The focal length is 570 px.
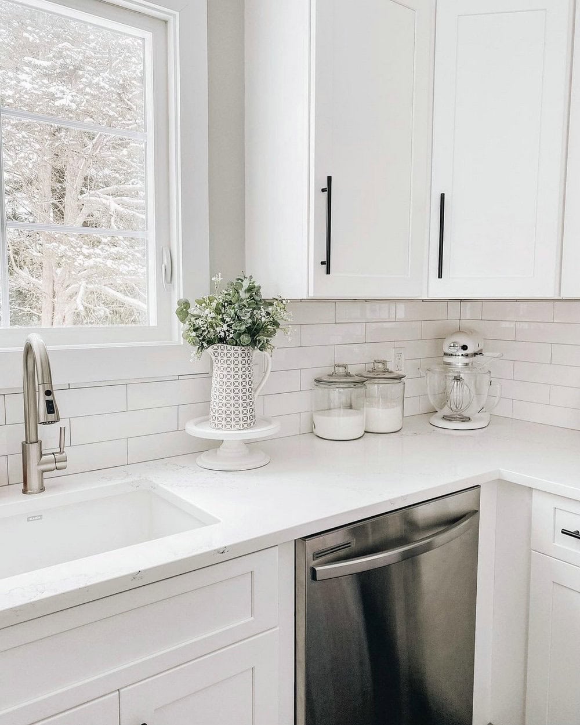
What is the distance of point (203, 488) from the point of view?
1.39 metres

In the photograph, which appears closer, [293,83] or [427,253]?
[293,83]

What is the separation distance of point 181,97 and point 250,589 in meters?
1.28

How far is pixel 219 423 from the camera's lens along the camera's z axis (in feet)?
5.00

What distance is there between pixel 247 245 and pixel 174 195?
0.26 m

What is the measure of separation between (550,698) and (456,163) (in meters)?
1.54

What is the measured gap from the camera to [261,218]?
5.47 feet

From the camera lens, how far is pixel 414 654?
1.40 metres

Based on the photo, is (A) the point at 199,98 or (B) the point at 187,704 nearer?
(B) the point at 187,704

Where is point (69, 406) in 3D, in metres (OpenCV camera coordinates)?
(-0.57, 0.11, 1.48)

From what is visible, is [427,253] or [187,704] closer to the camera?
[187,704]

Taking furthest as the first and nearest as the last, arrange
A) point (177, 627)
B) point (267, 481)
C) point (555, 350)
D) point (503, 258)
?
point (555, 350)
point (503, 258)
point (267, 481)
point (177, 627)

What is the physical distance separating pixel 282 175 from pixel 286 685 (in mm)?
1250

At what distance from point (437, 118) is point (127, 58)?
914 mm

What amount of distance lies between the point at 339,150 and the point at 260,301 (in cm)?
45

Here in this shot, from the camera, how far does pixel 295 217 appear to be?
5.02 ft

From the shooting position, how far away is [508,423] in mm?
2154

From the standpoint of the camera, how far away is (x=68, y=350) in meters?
1.45

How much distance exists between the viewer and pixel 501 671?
161 centimetres

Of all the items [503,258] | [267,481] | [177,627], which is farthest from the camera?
[503,258]

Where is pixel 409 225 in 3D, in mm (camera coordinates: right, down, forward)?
(359, -409, 1715)

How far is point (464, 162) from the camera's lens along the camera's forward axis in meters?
1.74

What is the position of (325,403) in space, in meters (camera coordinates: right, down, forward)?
(0.12, 0.14, 1.92)
